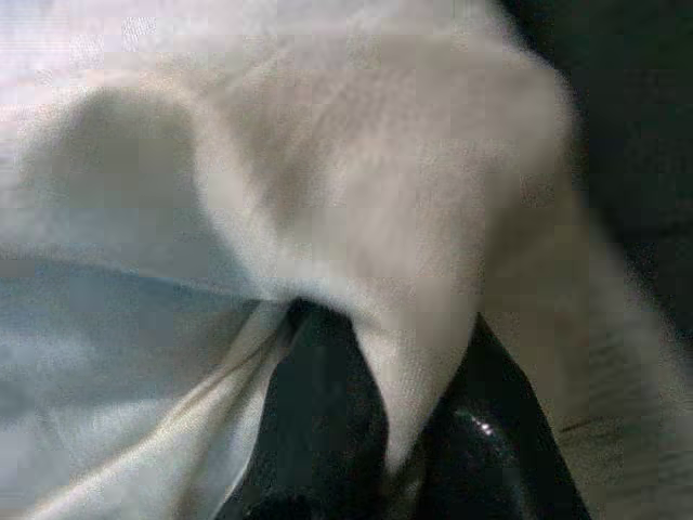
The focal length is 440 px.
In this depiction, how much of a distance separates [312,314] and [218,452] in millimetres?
37

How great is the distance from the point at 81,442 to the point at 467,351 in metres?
0.076

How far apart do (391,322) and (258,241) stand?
0.022 meters

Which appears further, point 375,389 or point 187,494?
point 187,494

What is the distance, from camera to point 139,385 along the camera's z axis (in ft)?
0.273

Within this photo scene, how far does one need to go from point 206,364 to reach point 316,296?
0.036m

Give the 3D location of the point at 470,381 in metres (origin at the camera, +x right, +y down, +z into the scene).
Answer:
(0.016, 0.016, 0.057)

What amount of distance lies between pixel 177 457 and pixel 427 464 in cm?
4.6

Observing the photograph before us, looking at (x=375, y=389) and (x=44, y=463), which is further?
(x=44, y=463)

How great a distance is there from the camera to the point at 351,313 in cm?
6.1

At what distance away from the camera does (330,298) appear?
0.063m

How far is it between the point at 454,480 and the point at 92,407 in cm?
6.9

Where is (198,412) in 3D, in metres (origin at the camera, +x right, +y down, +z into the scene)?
(-0.031, 0.032, 0.090)

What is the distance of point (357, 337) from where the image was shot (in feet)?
0.199

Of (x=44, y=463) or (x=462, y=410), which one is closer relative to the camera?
(x=462, y=410)

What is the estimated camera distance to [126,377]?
0.270 feet

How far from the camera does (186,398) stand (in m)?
0.085

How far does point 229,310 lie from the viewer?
0.079 m

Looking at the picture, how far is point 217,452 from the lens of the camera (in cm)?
8.0

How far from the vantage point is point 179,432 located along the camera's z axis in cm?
8.1

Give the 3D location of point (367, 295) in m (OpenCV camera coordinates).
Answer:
(0.003, 0.005, 0.060)
